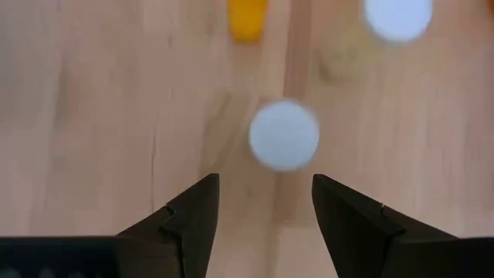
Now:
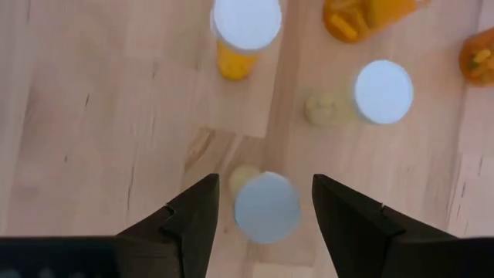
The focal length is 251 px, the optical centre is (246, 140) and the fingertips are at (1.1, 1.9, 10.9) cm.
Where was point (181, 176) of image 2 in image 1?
[202, 137]
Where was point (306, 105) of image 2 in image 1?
[323, 59]
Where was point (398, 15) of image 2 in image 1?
out of view
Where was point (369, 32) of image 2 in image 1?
out of view
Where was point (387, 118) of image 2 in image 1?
[403, 32]
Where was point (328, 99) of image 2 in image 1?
[343, 46]
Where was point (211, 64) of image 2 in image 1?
[224, 28]
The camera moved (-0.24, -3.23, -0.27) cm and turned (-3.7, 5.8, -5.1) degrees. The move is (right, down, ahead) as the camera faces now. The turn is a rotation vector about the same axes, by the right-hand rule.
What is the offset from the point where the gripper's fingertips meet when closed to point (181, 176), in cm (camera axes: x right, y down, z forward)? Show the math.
Same point in image 1: (202, 137)
Lens distortion: small
With the camera's turn undone = (202, 137) rotated by (3.7, -5.8, 5.1) degrees = (176, 115)
Disparity in y = 115 - 176 = -61 px
Pixels from centre = 115 - 140 = -25 px
Depth = (focal length * move down - pixels from centre * move ahead) / disparity = (251 * (-3.23) - (-25) * (-0.27)) / (-61) = (-810.73 - 6.75) / (-61) = -817.48 / (-61) = 13.4 cm
Right of the camera = (x - centre x) * depth / focal length = (181 - 246) * 13.4 / 251 = -3.5 cm
Down from the camera = (y - centre y) * depth / focal length = (176 - 140) * 13.4 / 251 = 1.9 cm
Offset = (right, down, depth) - fingertips = (-3.5, 1.9, 13.4) - (1.1, 1.9, 10.9) = (-4.6, 0.0, 2.5) cm
Between the fingers? no
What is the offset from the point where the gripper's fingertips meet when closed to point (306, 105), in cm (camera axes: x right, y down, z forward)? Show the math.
Same point in image 1: (323, 59)
Lens distortion: small
With the camera's turn undone = (323, 59) rotated by (3.7, -5.8, 5.1) degrees = (305, 49)
Disparity in y = 49 - 105 = -56 px
Pixels from centre = 49 - 140 = -91 px
Depth = (focal length * move down - pixels from centre * move ahead) / disparity = (251 * (-3.23) - (-91) * (-0.27)) / (-56) = (-810.73 - 24.57) / (-56) = -835.3 / (-56) = 14.9 cm
Right of the camera = (x - centre x) * depth / focal length = (306 - 246) * 14.9 / 251 = 3.6 cm
Down from the camera = (y - centre y) * depth / focal length = (105 - 140) * 14.9 / 251 = -2.1 cm
Offset = (right, down, depth) - fingertips = (3.6, -2.1, 14.9) - (1.1, 1.9, 10.9) = (2.5, -4.0, 4.0) cm
Between the fingers? no
